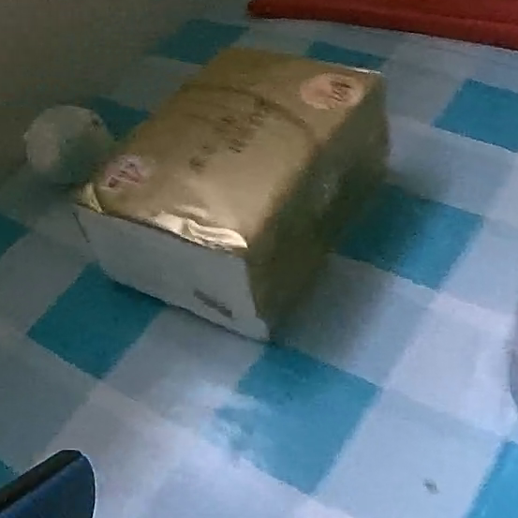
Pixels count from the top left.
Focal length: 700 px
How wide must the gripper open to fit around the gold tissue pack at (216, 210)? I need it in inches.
4.1in

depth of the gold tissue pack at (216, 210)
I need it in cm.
27.2cm

